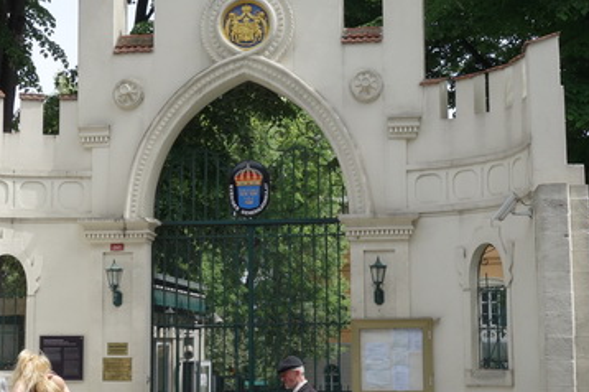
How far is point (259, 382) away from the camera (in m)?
15.0

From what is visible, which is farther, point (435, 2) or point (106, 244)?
point (435, 2)

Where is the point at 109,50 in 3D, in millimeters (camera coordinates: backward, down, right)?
(-15350, -2000, -2547)

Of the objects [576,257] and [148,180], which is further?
[148,180]

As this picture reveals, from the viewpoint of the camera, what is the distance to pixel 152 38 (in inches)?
604

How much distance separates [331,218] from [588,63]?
5.42m

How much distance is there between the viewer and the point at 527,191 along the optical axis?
13.4 meters

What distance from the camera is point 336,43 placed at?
14920 mm

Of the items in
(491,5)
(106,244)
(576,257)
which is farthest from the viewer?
(491,5)

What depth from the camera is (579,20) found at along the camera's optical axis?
57.3 feet

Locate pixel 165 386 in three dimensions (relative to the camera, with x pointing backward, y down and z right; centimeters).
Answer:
(-1501, 257, -175)

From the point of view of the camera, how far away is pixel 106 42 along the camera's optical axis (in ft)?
50.4

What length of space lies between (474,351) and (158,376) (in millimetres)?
4261

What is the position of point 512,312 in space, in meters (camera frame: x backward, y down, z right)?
(-13.79, 1.42, 2.67)

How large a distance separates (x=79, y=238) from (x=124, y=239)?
656mm

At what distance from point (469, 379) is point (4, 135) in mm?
7016

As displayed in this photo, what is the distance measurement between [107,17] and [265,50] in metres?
2.28

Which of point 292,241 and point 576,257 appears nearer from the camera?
point 576,257

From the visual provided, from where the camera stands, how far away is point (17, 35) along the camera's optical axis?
19.7 metres

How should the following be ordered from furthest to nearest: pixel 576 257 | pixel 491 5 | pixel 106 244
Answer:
1. pixel 491 5
2. pixel 106 244
3. pixel 576 257

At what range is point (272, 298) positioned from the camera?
14538 mm

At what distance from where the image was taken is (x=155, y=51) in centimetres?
1523

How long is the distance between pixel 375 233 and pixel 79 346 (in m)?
4.21
